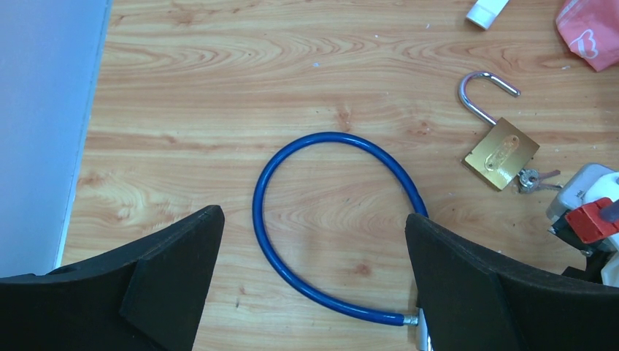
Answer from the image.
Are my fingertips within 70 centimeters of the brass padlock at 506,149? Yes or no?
Yes
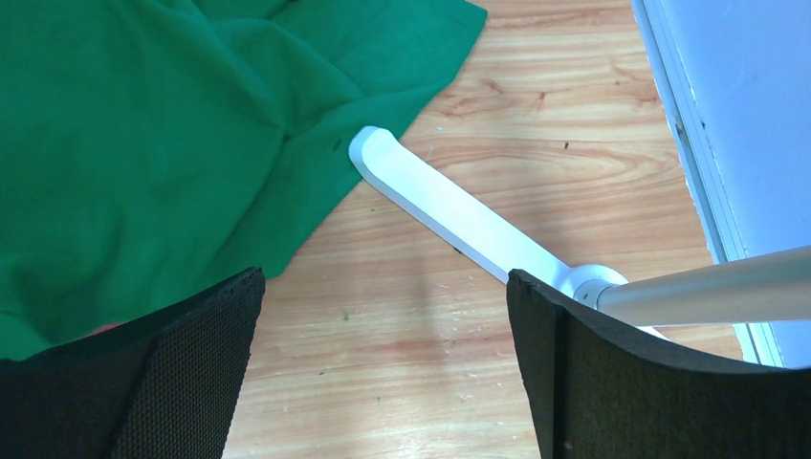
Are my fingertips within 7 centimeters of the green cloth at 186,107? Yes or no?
No
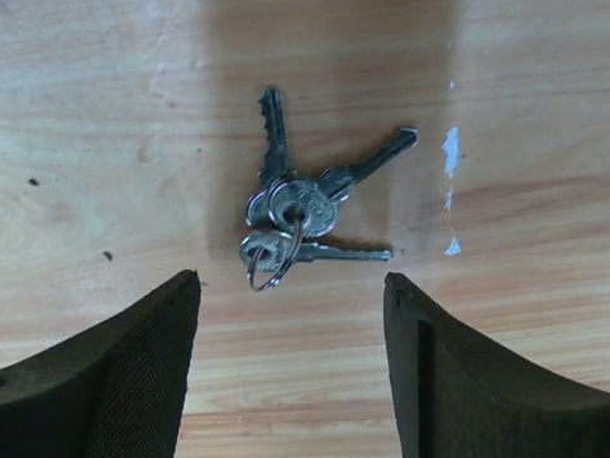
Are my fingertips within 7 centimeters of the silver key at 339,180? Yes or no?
Yes
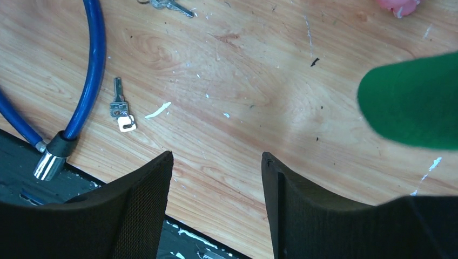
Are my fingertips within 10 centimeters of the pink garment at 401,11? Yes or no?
No
